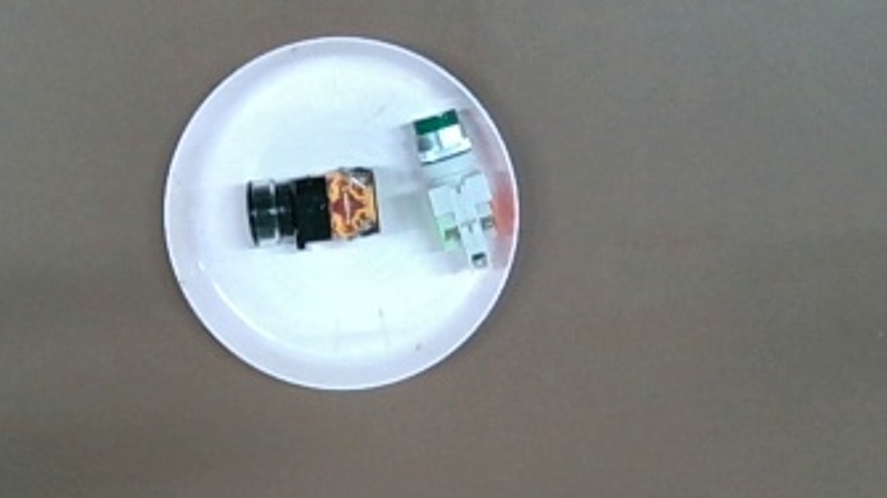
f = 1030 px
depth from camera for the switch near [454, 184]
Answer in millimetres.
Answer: 515
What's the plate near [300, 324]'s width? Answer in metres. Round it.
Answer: 0.19
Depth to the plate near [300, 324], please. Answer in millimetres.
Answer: 559
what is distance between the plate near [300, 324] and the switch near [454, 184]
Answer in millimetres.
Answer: 116
